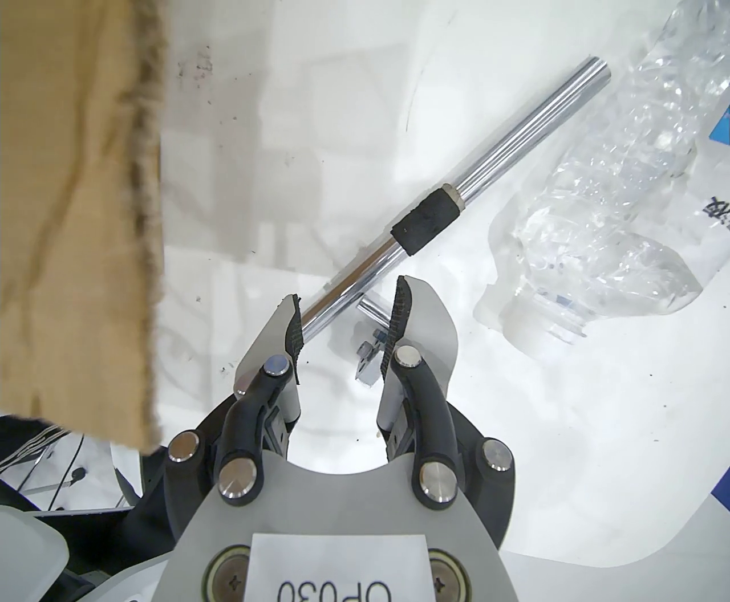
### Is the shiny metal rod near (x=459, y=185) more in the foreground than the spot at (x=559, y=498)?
yes

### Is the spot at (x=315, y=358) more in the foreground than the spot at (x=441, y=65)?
no

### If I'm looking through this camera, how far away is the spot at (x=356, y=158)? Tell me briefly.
That's 15.4cm.

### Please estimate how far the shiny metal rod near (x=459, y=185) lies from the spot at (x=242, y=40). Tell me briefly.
14.8cm

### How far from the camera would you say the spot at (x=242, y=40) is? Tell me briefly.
Depth: 14.6cm.

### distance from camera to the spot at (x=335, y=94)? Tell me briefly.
About 14.7cm.

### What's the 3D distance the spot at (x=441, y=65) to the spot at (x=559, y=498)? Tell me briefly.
Around 29.8cm, point to point.

